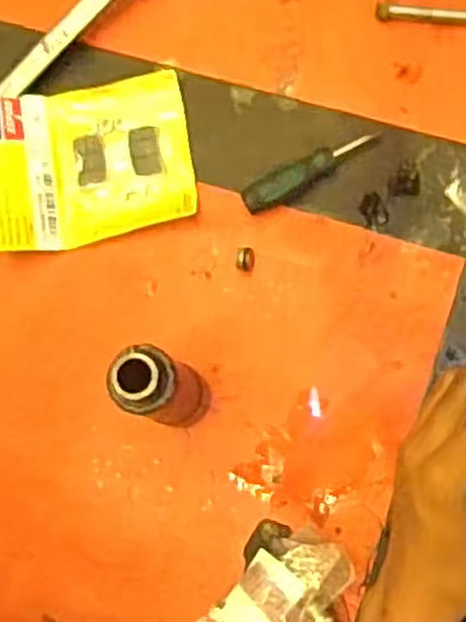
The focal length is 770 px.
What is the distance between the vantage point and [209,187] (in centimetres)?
72.5

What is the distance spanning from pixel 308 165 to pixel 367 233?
7.9 centimetres

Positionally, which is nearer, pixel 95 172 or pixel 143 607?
pixel 143 607

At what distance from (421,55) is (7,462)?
0.533m

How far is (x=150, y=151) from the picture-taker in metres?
0.739

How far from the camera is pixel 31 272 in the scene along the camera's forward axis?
0.736 meters

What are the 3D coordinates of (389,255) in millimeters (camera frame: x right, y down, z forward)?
(140, -49, 684)

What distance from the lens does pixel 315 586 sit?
62.5cm

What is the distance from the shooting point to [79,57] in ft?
2.501

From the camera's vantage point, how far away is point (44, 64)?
758 millimetres

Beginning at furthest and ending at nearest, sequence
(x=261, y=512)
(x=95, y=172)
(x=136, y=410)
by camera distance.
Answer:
(x=95, y=172) > (x=261, y=512) > (x=136, y=410)

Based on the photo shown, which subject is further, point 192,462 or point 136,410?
point 192,462

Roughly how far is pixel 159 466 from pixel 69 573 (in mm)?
121

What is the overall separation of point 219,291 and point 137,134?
170 millimetres

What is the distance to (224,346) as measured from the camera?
696mm

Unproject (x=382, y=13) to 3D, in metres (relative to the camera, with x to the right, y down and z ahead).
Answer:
(0.140, -0.274, 0.726)

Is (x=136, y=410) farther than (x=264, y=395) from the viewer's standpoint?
No

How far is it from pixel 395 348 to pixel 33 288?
0.336m

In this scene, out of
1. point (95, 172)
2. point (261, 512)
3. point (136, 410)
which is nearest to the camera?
point (136, 410)

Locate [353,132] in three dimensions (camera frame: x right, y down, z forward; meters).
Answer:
(0.111, -0.163, 0.714)

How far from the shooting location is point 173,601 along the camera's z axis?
670 mm

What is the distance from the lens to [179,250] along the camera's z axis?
2.355ft

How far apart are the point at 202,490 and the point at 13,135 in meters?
0.369
